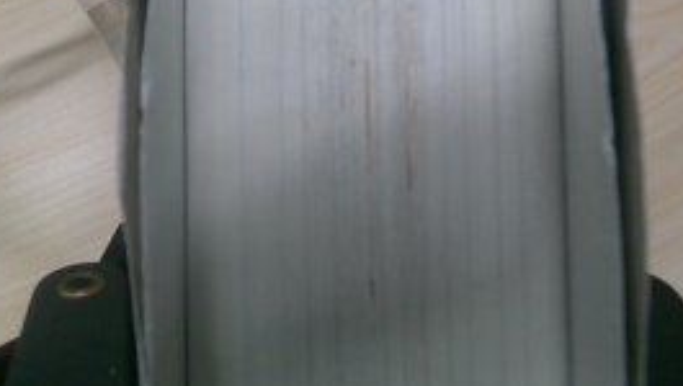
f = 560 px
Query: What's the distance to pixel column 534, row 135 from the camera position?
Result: 6.3 cm, roughly.
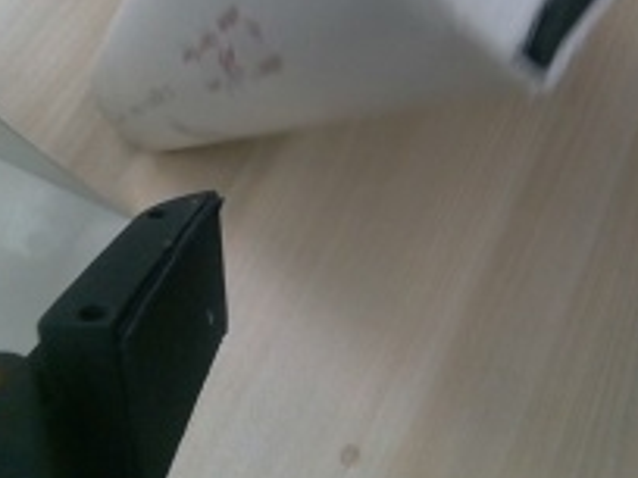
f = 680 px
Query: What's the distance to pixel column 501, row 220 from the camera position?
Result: 23.0 cm, roughly.
